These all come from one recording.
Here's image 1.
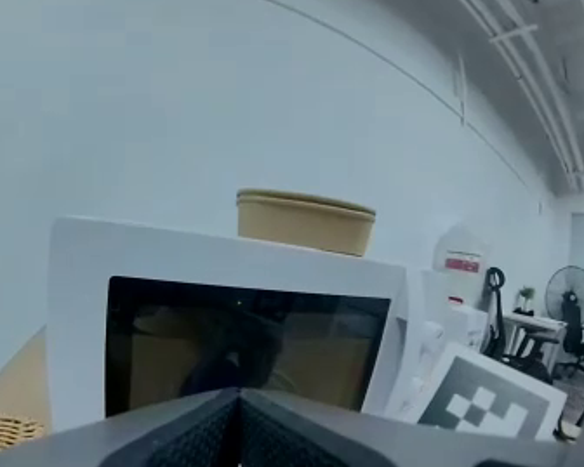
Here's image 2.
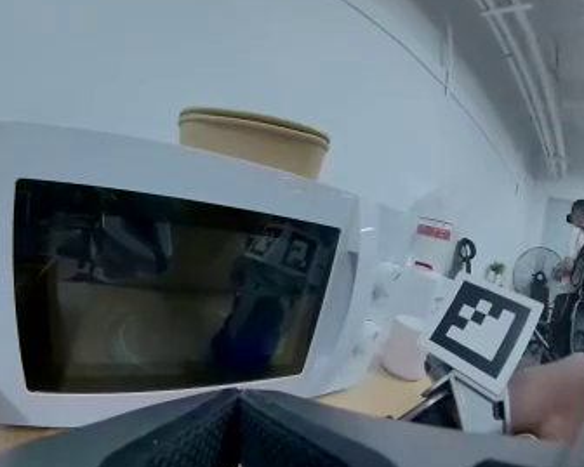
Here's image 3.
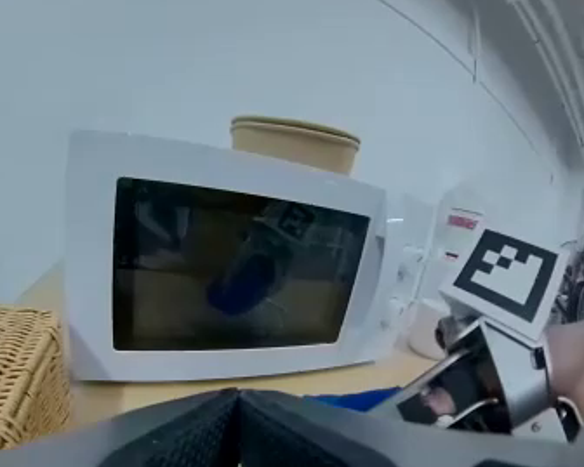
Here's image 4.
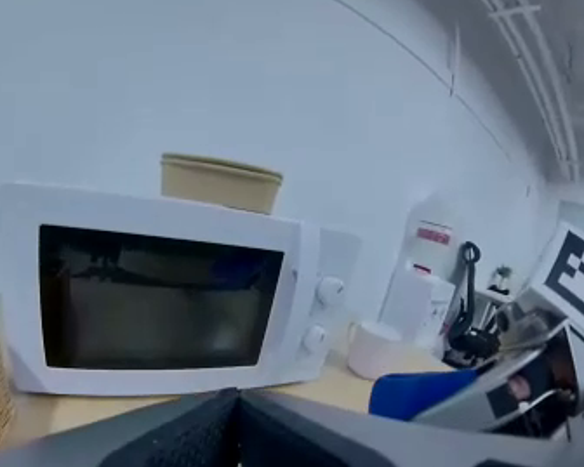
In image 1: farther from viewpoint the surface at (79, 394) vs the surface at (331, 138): the surface at (331, 138)
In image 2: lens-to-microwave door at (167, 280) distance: 18 centimeters
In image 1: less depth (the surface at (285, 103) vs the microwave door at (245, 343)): the microwave door at (245, 343)
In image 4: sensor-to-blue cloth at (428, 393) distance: 17 centimeters
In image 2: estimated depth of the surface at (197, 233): 19 centimeters
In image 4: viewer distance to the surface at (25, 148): 60 centimeters
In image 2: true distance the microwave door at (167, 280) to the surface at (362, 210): 20 centimeters
